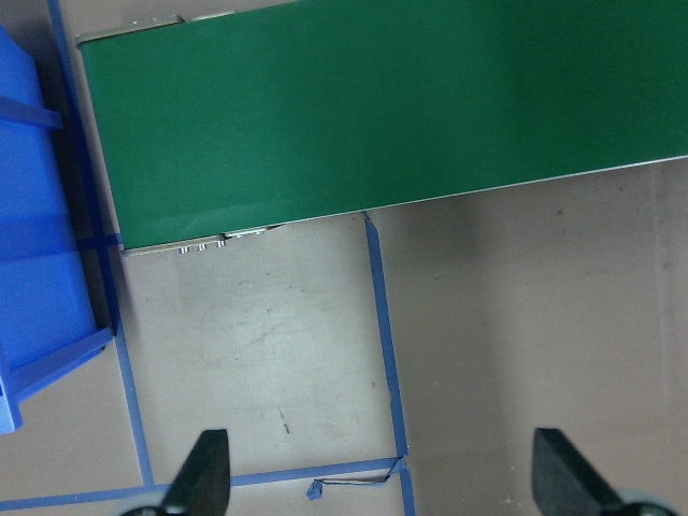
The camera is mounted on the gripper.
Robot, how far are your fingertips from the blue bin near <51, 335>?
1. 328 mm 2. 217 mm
1.
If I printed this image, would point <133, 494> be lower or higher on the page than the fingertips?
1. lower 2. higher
1.
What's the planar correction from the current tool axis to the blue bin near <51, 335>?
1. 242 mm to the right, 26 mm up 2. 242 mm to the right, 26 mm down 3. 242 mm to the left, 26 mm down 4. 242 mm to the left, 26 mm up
3.
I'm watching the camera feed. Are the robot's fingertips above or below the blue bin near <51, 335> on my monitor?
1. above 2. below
2.
